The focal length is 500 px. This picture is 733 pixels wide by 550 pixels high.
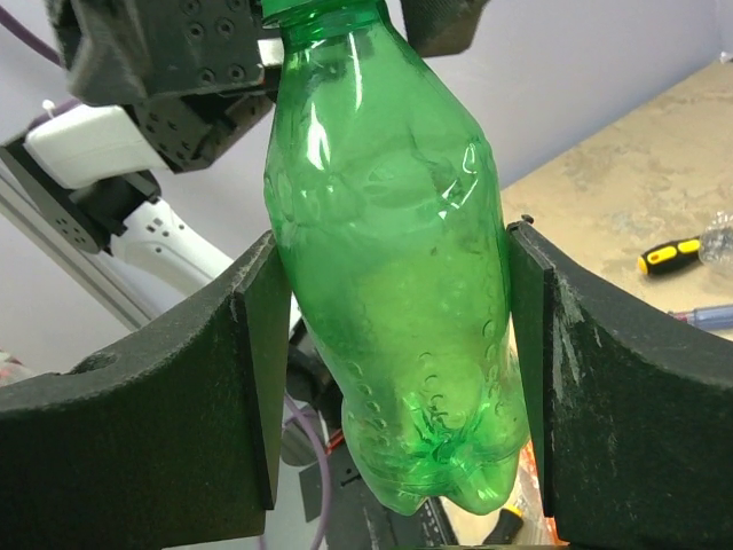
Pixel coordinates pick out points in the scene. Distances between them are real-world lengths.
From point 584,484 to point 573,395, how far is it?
0.054 feet

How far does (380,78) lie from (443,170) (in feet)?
0.087

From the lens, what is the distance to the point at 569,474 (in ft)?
0.311

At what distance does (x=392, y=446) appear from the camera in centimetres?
15.3

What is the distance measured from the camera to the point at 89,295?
0.727 meters

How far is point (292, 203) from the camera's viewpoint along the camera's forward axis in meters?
0.130

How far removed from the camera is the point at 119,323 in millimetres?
744

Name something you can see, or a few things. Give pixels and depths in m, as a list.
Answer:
- green plastic bottle (387, 229): 0.121 m

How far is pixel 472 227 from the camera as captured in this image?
0.126m

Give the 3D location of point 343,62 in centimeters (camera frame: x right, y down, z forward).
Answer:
(-0.6, -5.1, 12.0)

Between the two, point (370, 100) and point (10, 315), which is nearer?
point (370, 100)

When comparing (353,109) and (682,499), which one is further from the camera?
(353,109)

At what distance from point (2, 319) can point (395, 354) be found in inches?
30.78

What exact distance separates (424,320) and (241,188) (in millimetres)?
692

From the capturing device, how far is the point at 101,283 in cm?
72.7

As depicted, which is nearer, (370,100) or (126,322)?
(370,100)

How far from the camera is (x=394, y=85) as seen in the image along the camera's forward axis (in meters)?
0.120

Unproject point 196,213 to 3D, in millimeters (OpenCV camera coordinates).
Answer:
(-261, -94, 776)
